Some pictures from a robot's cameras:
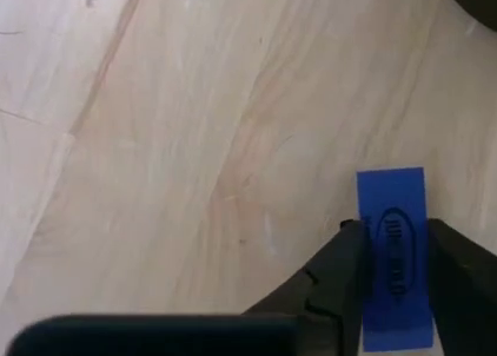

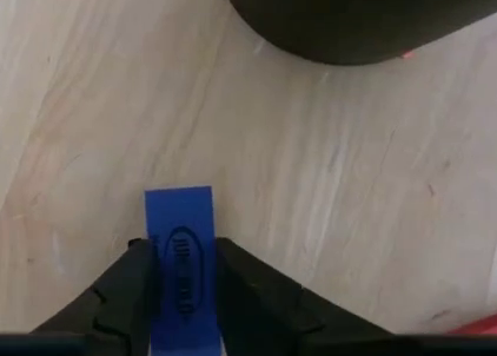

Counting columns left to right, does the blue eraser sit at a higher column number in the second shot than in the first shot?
No

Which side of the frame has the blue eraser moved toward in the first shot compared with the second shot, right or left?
Right

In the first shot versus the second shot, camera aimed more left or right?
Left

